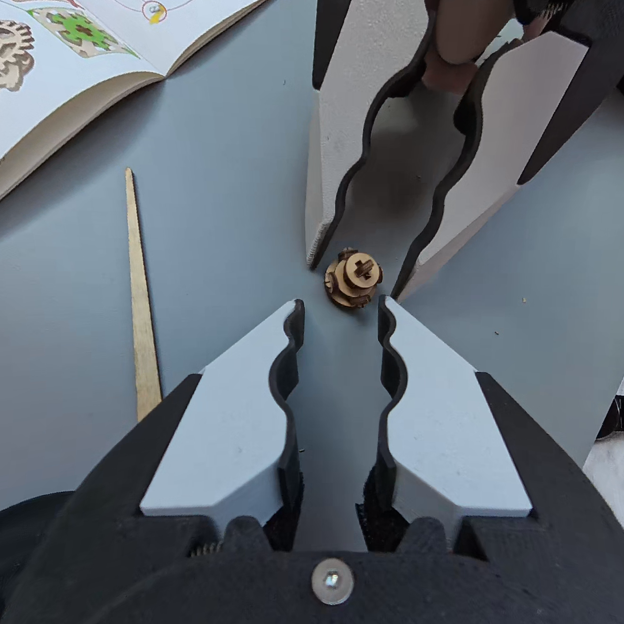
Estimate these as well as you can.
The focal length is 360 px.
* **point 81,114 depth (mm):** 151
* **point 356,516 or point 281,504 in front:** point 281,504
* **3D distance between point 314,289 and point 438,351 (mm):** 75
